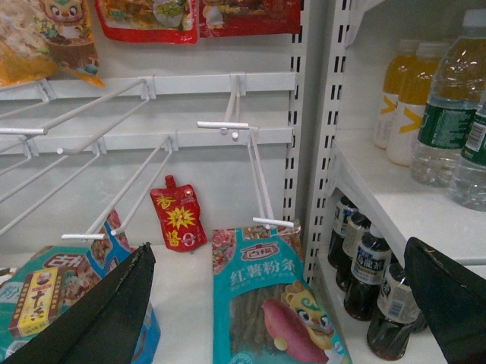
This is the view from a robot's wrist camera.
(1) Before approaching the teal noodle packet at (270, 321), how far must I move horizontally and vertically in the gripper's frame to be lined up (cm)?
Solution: Right by 2.4 cm, down by 34.2 cm
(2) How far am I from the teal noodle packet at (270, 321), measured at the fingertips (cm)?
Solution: About 40.9 cm
